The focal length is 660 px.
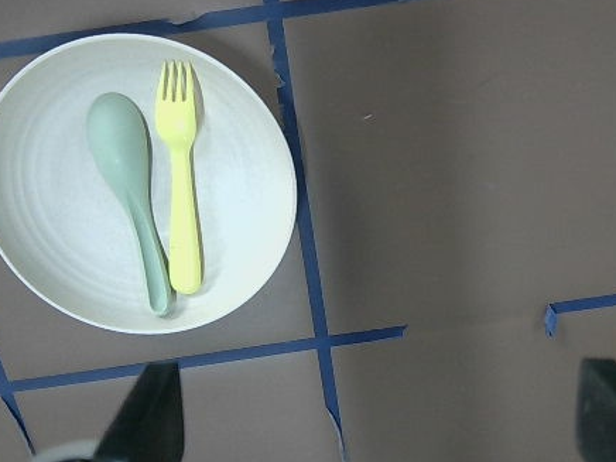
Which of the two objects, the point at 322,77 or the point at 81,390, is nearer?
the point at 322,77

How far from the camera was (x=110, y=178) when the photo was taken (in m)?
0.42

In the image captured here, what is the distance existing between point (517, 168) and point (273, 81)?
0.17 m

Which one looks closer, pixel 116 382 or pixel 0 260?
pixel 0 260

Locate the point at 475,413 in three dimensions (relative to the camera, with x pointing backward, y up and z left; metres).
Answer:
(-0.519, -0.143, -0.132)

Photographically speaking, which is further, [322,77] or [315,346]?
[315,346]

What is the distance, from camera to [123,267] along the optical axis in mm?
457

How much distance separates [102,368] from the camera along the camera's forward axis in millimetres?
496

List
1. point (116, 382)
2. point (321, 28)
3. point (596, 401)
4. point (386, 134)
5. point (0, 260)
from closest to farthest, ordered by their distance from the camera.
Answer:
point (596, 401) → point (321, 28) → point (386, 134) → point (0, 260) → point (116, 382)

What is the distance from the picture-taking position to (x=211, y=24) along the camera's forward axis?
0.41 metres

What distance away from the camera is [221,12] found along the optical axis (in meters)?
0.40

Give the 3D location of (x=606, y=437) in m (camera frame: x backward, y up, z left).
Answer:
(-0.128, -0.040, -0.058)

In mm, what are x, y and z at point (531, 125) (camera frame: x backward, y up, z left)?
(-432, 70, -149)

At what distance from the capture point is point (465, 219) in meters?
0.46

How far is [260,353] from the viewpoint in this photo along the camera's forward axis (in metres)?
0.49

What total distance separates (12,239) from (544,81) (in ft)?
1.17

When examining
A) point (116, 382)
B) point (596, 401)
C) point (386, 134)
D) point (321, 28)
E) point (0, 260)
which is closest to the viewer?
point (596, 401)

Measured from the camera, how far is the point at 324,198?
0.45 meters

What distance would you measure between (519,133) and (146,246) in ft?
0.85

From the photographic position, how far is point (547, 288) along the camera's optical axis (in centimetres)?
47.9

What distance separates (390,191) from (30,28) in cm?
24.8

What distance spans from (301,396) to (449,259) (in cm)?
15.5

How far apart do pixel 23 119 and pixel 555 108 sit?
33.8 centimetres
